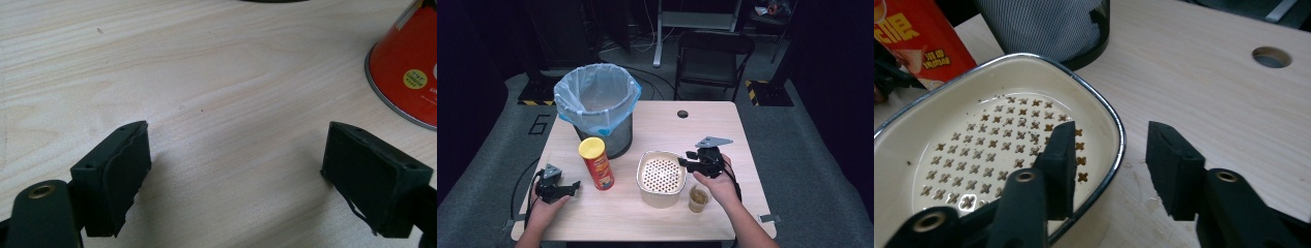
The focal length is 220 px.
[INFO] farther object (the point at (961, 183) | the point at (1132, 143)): point at (1132, 143)
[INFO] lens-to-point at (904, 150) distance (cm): 14.9
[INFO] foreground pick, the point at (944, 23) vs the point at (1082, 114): point at (1082, 114)
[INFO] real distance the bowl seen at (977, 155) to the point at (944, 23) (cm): 16.6
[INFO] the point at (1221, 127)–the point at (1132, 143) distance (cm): 10.8
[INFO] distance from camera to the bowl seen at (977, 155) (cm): 15.8
